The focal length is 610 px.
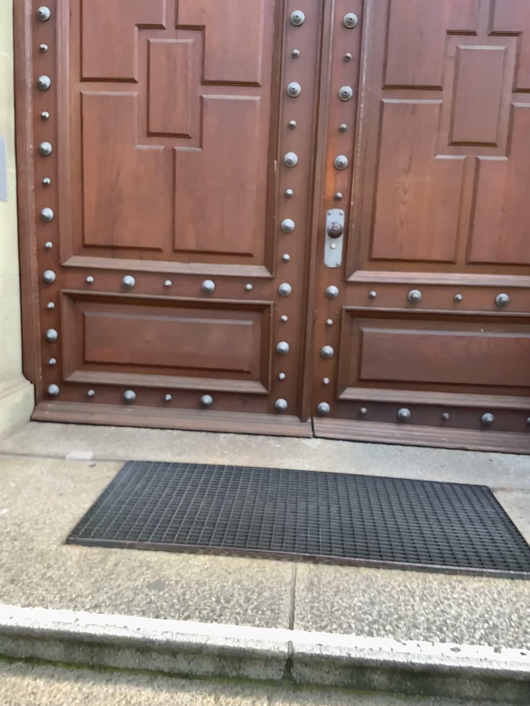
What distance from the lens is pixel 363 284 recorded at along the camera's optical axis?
2980 millimetres

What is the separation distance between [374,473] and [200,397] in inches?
40.7

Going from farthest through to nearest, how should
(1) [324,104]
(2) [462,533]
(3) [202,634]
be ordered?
(1) [324,104] > (2) [462,533] > (3) [202,634]

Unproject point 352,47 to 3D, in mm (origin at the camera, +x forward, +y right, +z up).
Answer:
(2770, 401, 1401)

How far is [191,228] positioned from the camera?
2.98 m

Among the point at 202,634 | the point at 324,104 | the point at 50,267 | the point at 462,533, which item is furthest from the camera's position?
the point at 50,267

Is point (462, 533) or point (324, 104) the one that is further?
point (324, 104)

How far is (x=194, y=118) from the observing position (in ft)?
9.46

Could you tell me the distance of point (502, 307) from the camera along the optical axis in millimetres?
2940

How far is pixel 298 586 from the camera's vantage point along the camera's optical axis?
1.81 meters

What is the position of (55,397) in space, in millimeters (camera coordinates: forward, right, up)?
(3223, -1107, -236)

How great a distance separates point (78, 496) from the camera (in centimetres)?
232

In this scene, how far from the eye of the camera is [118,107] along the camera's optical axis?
2900 millimetres

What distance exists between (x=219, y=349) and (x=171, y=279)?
1.41 feet

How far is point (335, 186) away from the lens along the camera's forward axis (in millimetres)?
2900

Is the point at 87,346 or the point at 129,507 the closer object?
the point at 129,507

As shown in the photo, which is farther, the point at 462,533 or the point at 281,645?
the point at 462,533

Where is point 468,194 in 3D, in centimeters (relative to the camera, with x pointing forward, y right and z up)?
(287, 96, 75)

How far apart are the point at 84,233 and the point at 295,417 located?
1409 mm

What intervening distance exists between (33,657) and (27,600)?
0.52 feet

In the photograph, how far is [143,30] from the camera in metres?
2.82

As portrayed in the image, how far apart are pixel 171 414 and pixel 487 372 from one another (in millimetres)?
1600

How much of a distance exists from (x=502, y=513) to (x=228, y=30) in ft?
7.89
